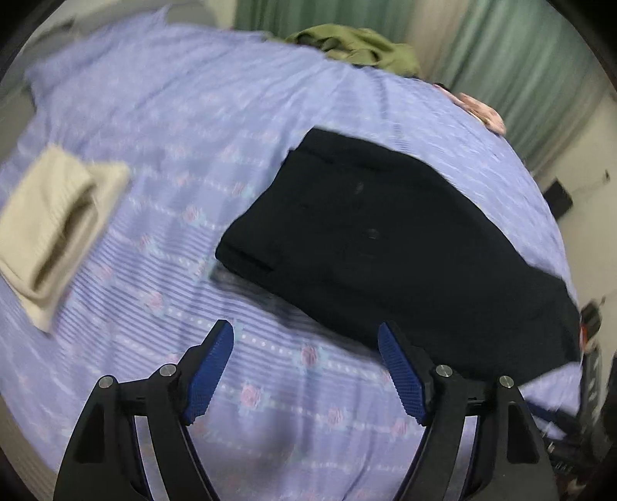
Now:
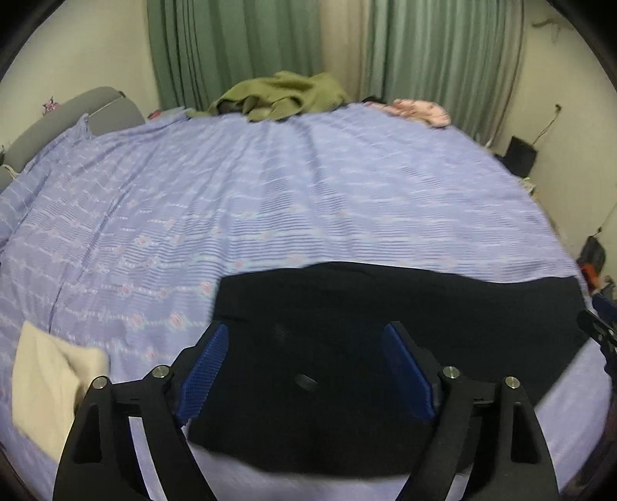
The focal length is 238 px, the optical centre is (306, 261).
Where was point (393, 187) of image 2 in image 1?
[445, 143]
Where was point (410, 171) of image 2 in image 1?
[462, 141]
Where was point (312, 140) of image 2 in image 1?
[384, 86]
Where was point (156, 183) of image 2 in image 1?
[230, 70]
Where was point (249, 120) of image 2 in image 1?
[326, 56]
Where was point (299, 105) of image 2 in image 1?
[376, 59]
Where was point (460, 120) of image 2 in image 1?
[514, 140]
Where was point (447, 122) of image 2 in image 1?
[502, 132]
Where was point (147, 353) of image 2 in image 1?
[180, 177]
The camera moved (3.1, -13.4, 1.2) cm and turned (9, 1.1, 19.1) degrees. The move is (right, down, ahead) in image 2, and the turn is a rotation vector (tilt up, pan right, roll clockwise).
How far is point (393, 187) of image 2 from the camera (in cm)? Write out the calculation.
Same point in image 1: (445, 143)
Lens distortion: too large to triangulate
Depth by eye ≈ 46.3 cm
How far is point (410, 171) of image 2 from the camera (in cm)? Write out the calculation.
Same point in image 1: (462, 141)
Lens distortion: too large to triangulate
Depth by eye ≈ 51.8 cm
